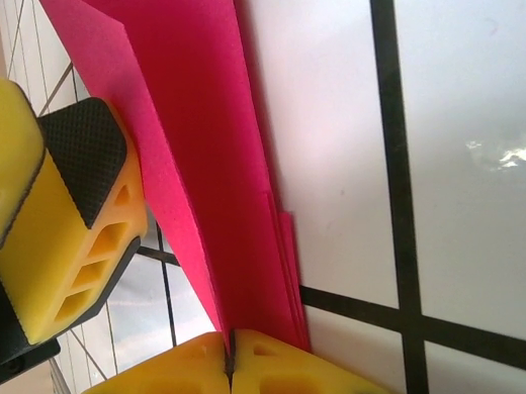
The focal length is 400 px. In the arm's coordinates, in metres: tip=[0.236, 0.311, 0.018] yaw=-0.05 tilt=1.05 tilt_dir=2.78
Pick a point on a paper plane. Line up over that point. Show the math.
Paper plane: at (193, 111)
Where the gripper would land: (264, 342)
Error right in the image ≈ -0.003 m
Error up in the image ≈ 0.055 m
Image right, in the arm's axes = (cos(yaw), sin(yaw)) = (cos(-0.05), sin(-0.05)) = (0.999, -0.050)
Image up, in the arm's axes = (-sin(yaw), cos(yaw)) = (0.050, 0.999)
Move = error right · image right + error up · image up = -0.003 · (0.999, -0.050) + 0.055 · (0.050, 0.999) = (0.000, 0.055) m
New position = tip + move = (0.236, 0.311) + (0.000, 0.055) = (0.236, 0.366) m
Distance to move = √(0.000² + 0.055²) = 0.055 m
Lined up already (within 0.02 m)? 0.055 ≥ 0.02, so no
